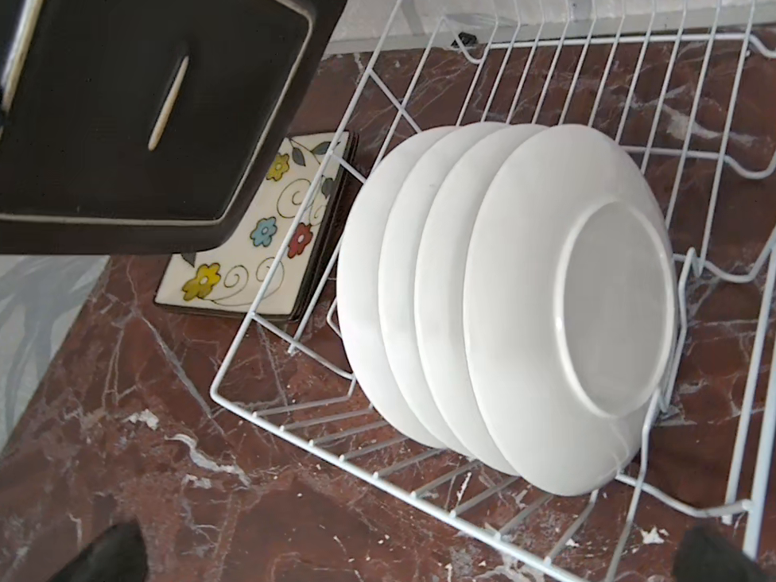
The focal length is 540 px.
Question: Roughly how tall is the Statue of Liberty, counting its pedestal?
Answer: About 93 metres

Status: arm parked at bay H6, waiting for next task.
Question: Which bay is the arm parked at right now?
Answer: Bay H6

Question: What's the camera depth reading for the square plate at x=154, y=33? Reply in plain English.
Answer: The depth of the square plate at x=154, y=33 is 23.4 cm.

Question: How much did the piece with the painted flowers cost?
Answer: I can't tell its price from a photo.

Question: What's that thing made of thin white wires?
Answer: A dish rack

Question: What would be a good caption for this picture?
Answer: White dishes stand in a wire rack on a reddish-brown marbled counter.

